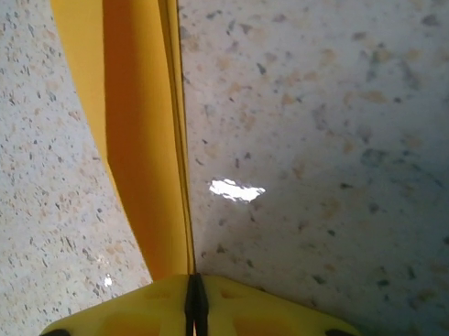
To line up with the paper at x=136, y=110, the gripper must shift left.
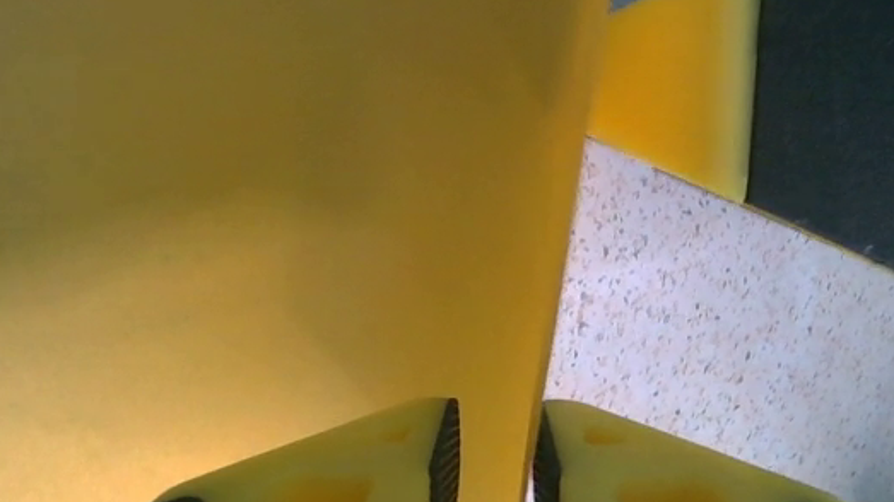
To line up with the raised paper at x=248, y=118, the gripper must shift left.
